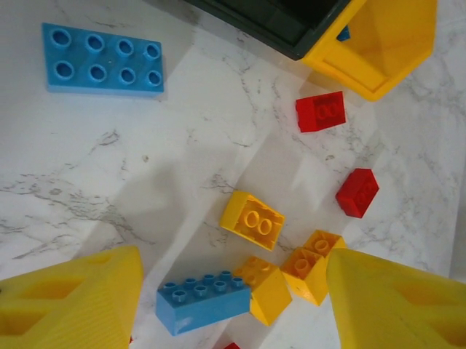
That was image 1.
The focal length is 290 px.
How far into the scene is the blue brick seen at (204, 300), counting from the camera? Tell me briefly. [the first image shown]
19.3 cm from the camera.
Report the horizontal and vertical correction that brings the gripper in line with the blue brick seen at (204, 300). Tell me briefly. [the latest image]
You'd go 2.1 cm to the left and 9.7 cm down.
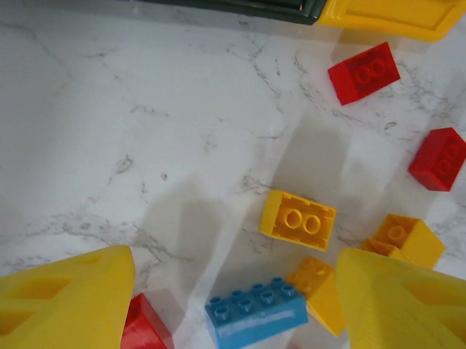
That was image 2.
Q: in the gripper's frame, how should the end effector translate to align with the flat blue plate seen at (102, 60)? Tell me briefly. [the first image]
Shift it 7.5 cm to the left and 5.0 cm up.
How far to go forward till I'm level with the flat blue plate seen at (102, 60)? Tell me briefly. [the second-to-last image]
9.9 cm ahead.
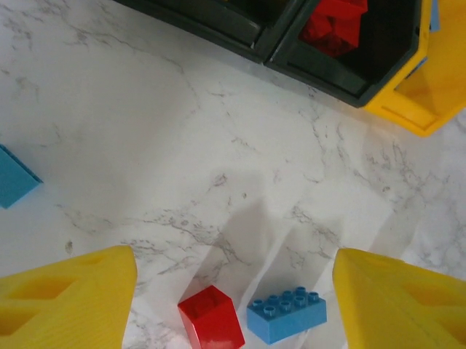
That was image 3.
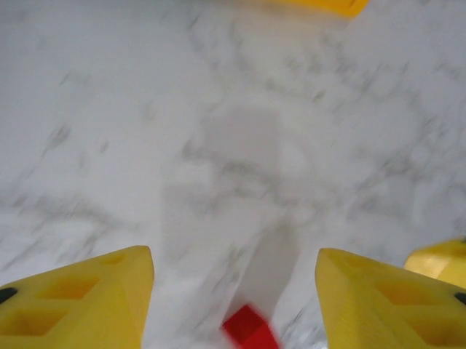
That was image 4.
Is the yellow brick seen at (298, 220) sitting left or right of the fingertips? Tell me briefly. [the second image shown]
Right, that's it.
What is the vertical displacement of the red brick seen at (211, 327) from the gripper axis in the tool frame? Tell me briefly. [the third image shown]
Estimate: 11.4 cm down.
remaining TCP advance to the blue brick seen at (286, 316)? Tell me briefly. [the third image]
7.2 cm along the approach axis.
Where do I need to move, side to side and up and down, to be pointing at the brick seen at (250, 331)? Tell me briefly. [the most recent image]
Jog 1.3 cm to the right and 14.6 cm down.
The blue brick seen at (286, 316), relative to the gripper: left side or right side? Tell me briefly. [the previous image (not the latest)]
Right for the blue brick seen at (286, 316).
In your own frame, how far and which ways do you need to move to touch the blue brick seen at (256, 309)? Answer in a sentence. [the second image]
I'd say 1.4 cm to the right, 9.4 cm down and 4.8 cm forward.
